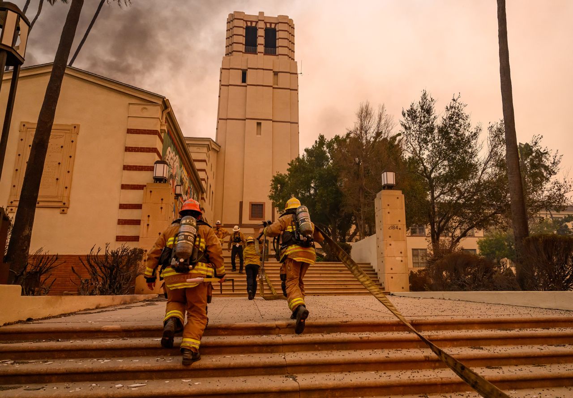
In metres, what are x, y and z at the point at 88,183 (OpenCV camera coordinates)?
(-8.17, -0.63, 14.55)

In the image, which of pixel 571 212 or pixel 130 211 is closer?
pixel 130 211

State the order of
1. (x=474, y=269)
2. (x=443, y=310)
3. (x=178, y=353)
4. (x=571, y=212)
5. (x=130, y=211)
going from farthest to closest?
(x=571, y=212)
(x=130, y=211)
(x=474, y=269)
(x=443, y=310)
(x=178, y=353)

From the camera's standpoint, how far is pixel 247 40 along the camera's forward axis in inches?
1667

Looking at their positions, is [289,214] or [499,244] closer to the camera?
[289,214]

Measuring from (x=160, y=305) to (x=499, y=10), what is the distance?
613 inches

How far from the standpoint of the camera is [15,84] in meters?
5.40

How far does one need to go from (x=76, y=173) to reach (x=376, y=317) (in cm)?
1383

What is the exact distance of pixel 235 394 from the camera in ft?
11.4

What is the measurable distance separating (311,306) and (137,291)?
7182 millimetres

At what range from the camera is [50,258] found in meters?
13.4

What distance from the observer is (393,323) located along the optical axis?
5020mm

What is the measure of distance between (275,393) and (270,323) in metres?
1.44

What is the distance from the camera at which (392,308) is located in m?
4.21

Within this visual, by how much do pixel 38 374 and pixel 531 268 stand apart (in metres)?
10.6

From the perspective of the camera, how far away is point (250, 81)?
38812mm

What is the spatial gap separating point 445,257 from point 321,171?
48.3 ft

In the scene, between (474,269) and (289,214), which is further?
(474,269)

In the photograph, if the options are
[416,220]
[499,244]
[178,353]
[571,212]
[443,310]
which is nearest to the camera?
[178,353]

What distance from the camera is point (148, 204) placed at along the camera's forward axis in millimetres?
13523

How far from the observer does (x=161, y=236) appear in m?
4.71

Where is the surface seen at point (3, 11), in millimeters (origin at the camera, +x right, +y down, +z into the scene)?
(-4172, -2757, 5203)

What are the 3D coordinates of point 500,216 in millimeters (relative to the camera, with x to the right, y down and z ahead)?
(13072, 1068, 21594)
